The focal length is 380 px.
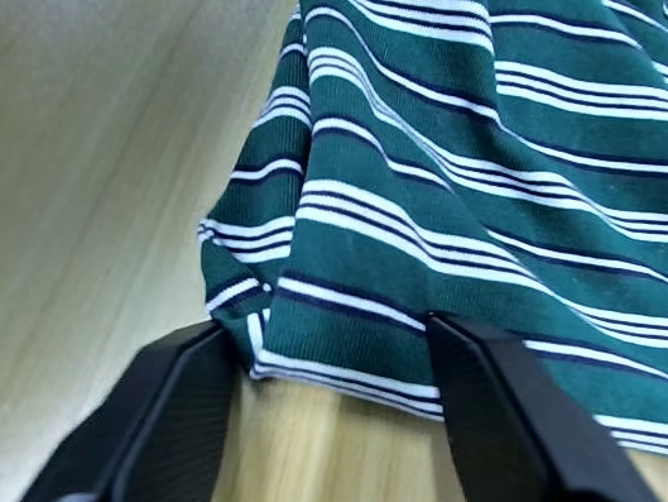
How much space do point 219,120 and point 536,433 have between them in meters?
0.112

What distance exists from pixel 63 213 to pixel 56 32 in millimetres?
57

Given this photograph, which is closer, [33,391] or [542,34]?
[33,391]

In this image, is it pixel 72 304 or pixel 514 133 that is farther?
pixel 514 133

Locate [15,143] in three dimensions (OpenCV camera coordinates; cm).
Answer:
(-8.1, -2.7, 10.3)

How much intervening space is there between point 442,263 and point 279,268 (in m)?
0.043

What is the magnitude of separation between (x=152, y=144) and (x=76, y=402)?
68mm

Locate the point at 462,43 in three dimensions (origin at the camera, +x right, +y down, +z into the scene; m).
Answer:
(0.039, -0.062, 0.120)

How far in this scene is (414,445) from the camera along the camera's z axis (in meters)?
0.097

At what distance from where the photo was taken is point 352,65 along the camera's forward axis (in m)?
0.110

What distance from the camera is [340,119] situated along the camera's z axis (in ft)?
0.326

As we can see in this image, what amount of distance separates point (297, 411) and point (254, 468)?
0.053 ft

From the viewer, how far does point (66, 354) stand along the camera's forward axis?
8.8 centimetres

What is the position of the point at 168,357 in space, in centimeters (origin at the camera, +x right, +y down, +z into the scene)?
(-3.0, 1.9, 7.0)

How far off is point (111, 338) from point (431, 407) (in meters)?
0.080

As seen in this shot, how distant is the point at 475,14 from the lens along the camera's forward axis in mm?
119

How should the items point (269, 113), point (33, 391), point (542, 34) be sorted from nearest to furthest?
point (33, 391) → point (269, 113) → point (542, 34)

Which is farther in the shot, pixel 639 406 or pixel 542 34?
pixel 542 34

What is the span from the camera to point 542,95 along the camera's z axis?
131mm

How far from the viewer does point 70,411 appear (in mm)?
84

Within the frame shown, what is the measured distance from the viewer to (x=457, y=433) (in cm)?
7.8

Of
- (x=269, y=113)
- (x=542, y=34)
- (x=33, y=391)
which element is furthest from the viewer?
(x=542, y=34)

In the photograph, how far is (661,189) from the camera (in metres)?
0.124
